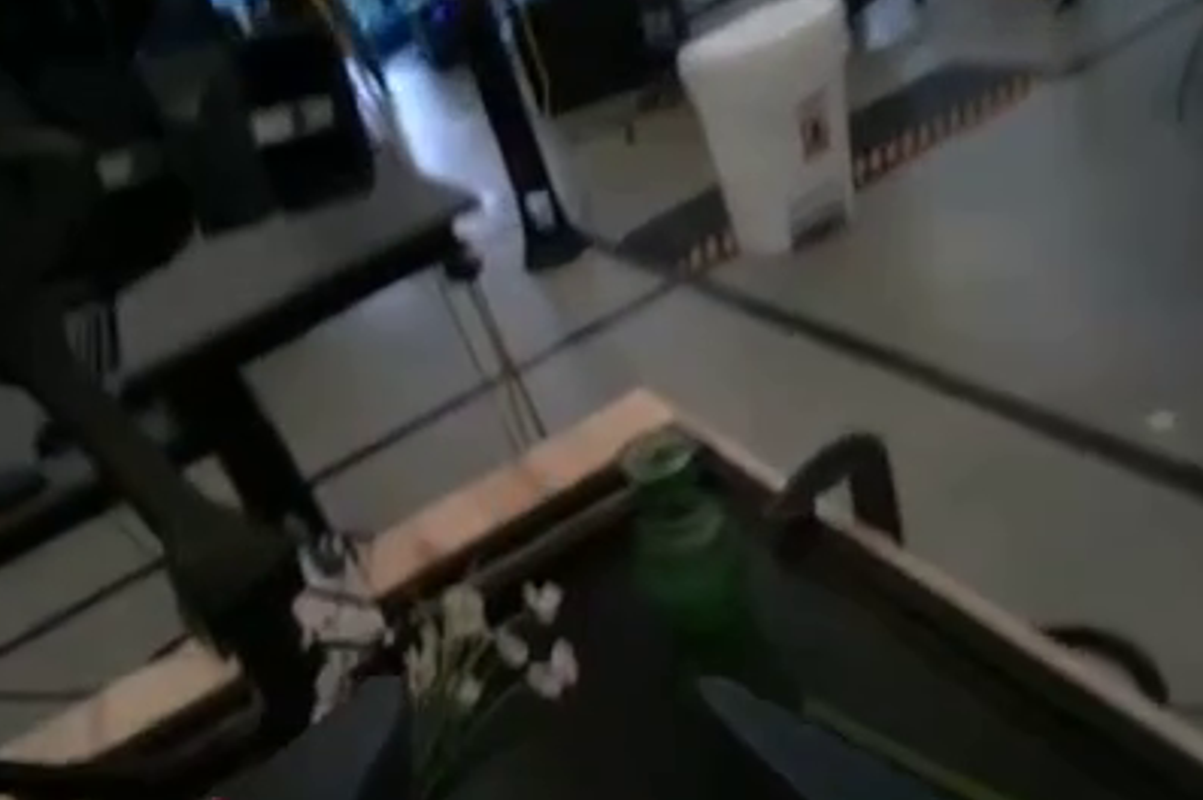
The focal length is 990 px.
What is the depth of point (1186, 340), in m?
2.010
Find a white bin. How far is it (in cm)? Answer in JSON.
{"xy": [762, 71], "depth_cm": 266.1}
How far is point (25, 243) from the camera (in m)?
0.326
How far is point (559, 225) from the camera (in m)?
3.560
